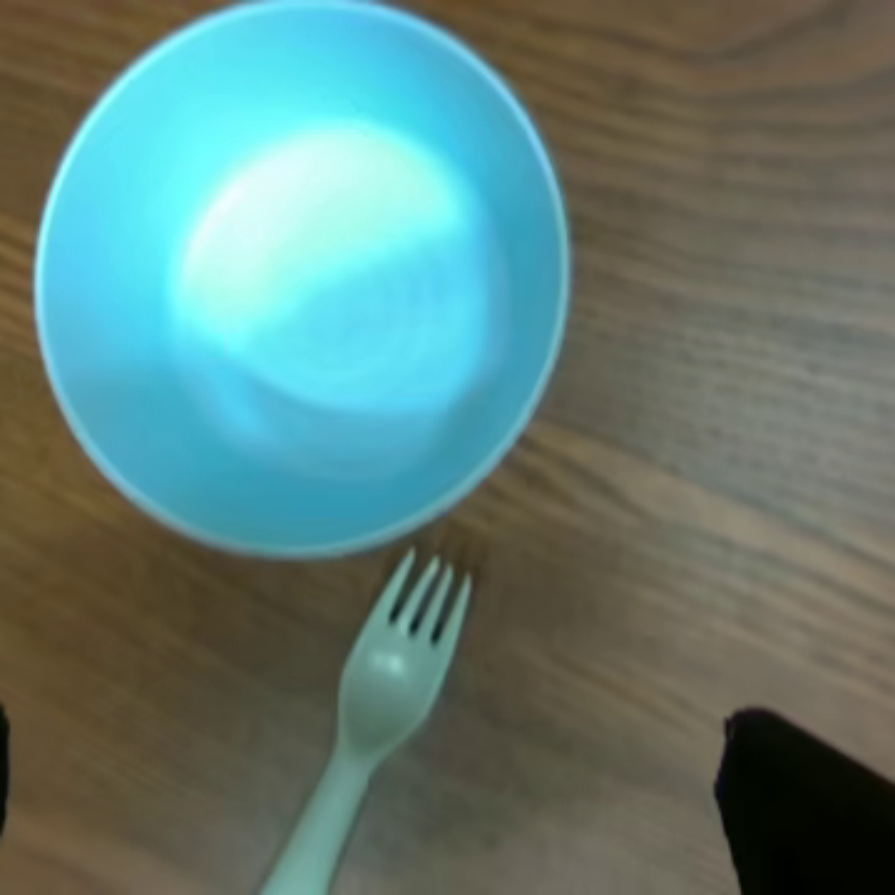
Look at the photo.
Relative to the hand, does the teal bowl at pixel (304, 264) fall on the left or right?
left
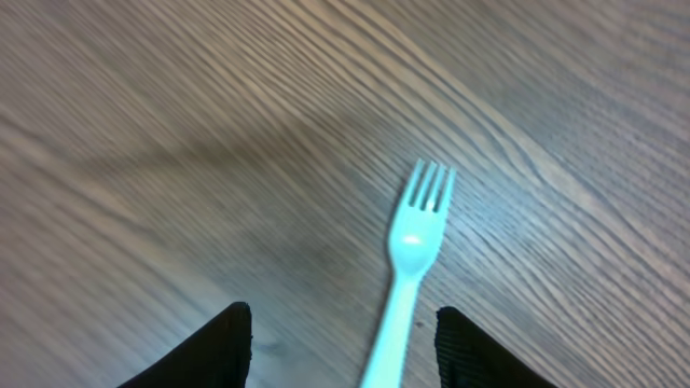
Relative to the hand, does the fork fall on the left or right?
right
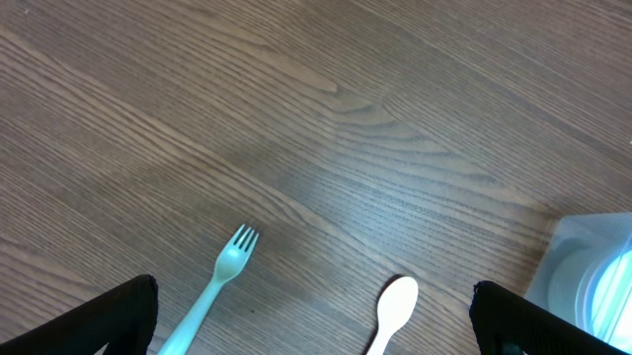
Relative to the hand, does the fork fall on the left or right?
left
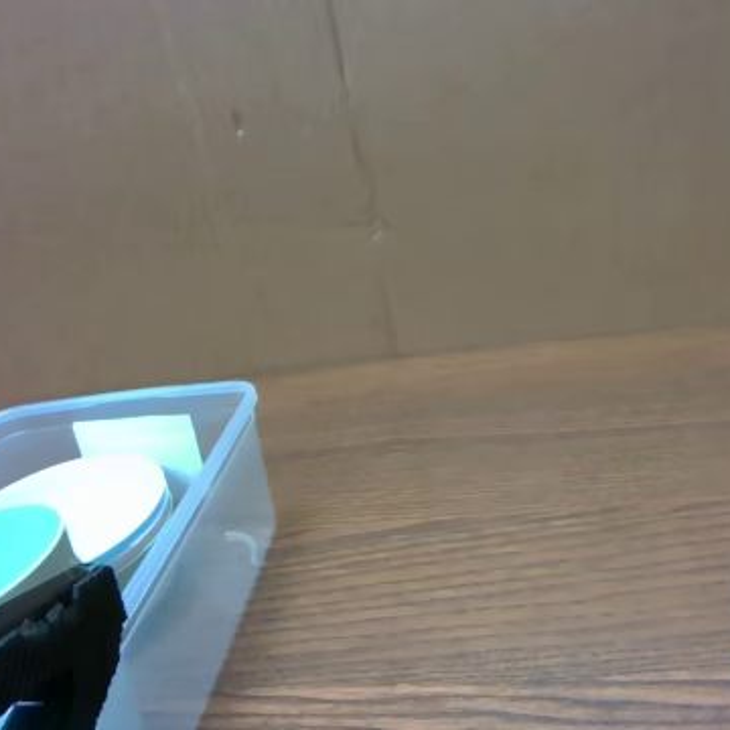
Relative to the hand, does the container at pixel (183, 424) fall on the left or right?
left
